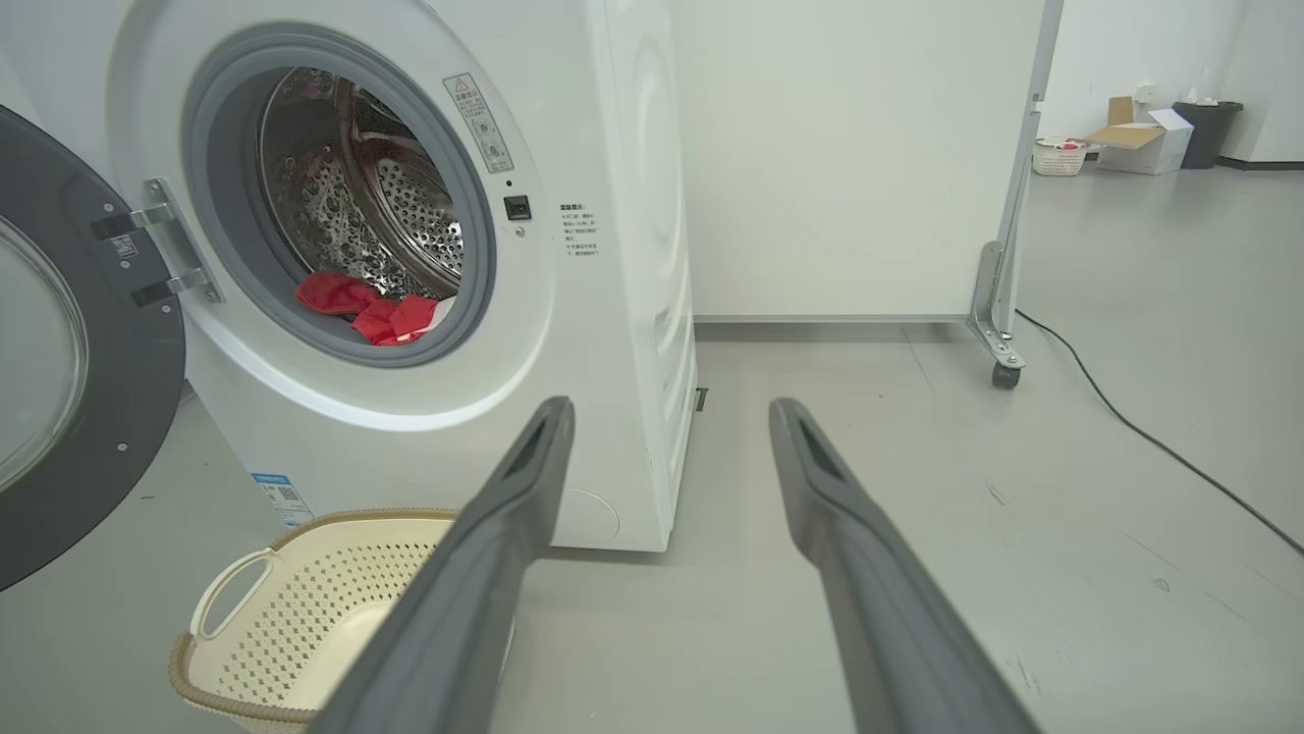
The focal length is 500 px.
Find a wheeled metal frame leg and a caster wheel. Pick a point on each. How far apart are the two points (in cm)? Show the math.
Wheeled metal frame leg: pixel (989, 334), depth ≈ 104.1 cm
Caster wheel: pixel (1002, 373), depth ≈ 96.3 cm
Offset in the image plane ≈ 9.0 cm
Depth offset = 104.1 - 96.3 = 7.8 cm
Distance = √(offset in the image plane² + depth offset²) = √(9.0² + 7.8²) = 11.9 cm
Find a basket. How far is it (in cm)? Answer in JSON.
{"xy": [256, 671], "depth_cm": 53.9}
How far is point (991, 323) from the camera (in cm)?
107.5
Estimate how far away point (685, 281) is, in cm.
92.9
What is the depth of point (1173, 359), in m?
0.998
